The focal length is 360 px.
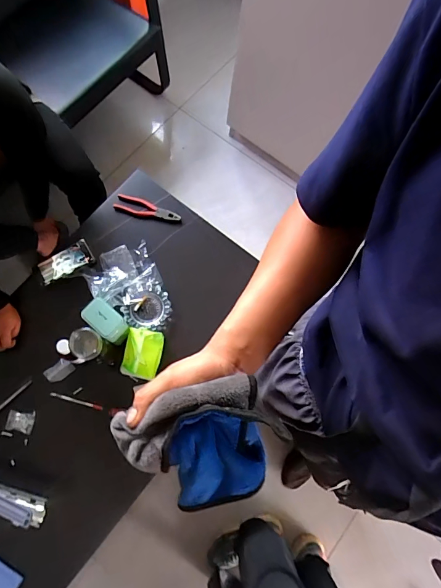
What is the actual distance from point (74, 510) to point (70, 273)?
1.953 ft

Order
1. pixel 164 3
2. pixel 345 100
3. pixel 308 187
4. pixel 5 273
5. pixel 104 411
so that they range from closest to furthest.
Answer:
1. pixel 308 187
2. pixel 104 411
3. pixel 5 273
4. pixel 345 100
5. pixel 164 3

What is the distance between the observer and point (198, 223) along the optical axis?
3.531 feet

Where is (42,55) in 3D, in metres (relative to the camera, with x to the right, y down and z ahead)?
(-0.768, -1.024, 1.491)

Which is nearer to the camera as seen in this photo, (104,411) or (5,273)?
(104,411)

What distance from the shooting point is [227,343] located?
392 millimetres

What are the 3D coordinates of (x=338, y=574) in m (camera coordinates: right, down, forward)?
(0.387, 0.934, 1.229)

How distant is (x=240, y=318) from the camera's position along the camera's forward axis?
0.402 meters

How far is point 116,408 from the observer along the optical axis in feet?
2.885

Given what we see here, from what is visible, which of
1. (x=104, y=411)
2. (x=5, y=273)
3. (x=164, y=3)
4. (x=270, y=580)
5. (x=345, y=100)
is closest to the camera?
(x=270, y=580)

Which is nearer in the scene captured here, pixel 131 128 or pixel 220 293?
pixel 220 293

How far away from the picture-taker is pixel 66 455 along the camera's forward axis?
0.854m

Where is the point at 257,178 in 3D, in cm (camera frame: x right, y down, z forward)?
(15.5, -50.7, 160.6)

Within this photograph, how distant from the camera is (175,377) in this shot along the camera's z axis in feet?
1.191

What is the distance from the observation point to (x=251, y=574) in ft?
2.562

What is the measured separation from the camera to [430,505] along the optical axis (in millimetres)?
327

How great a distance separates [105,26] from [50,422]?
63.38 inches

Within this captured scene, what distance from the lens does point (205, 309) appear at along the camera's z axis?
3.491 feet

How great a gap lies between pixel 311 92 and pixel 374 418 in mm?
1646

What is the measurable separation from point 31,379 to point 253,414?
0.759 meters

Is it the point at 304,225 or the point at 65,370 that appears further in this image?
the point at 65,370

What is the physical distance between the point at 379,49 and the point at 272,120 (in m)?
0.604
